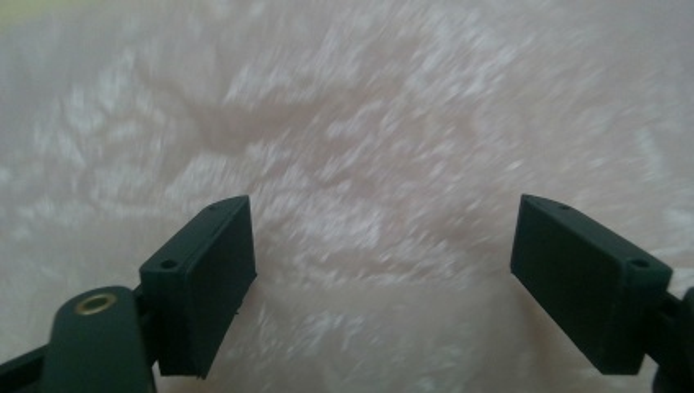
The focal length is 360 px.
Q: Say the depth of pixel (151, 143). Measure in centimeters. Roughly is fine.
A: Pixel (151, 143) sits about 14 centimeters away.
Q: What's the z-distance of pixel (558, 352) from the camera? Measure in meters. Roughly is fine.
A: Estimated at 0.10 meters.
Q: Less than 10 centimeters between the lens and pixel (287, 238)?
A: No.
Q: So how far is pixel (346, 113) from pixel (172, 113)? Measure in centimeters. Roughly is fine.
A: Estimated: 7 centimeters.
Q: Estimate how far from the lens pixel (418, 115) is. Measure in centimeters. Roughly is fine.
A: It's 15 centimeters away.
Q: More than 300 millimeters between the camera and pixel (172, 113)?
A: No.
